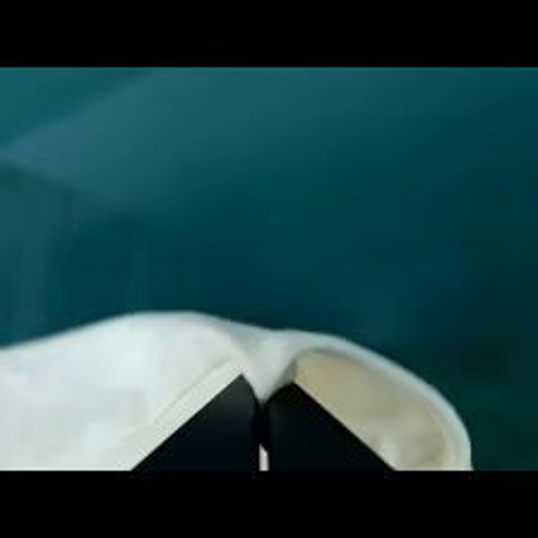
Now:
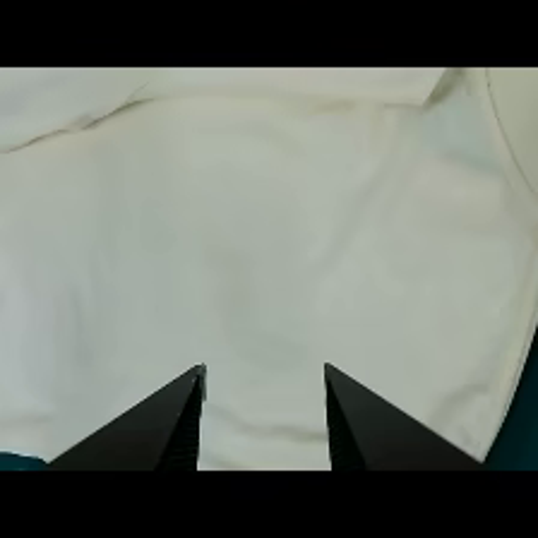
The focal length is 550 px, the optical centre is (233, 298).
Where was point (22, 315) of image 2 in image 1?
out of view
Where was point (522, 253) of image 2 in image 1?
out of view
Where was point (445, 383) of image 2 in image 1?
out of view
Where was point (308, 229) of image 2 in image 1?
out of view
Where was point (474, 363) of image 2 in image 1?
out of view
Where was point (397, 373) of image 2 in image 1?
out of view
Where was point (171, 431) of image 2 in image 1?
on the gripper
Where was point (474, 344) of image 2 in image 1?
out of view
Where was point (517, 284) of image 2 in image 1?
out of view
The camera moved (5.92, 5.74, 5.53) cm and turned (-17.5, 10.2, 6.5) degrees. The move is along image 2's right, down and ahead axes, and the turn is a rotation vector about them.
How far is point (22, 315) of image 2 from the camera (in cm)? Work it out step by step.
Same point in image 1: out of view, so can't triangulate
Estimated depth: about 41.5 cm
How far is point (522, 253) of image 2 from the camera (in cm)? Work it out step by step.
Same point in image 1: out of view, so can't triangulate
Estimated depth: about 26.8 cm
